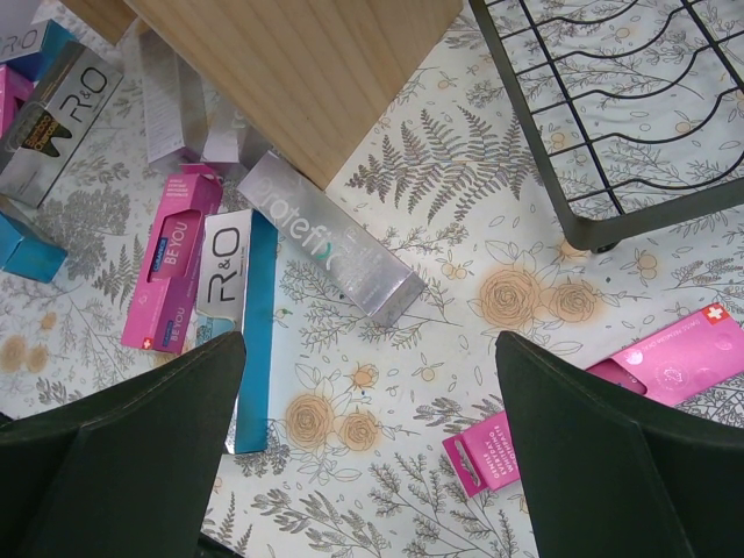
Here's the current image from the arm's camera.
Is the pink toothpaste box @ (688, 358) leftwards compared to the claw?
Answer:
No.
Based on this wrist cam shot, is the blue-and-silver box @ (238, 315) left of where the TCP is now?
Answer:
Yes.
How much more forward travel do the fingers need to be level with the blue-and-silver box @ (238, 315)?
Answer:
119 millimetres.
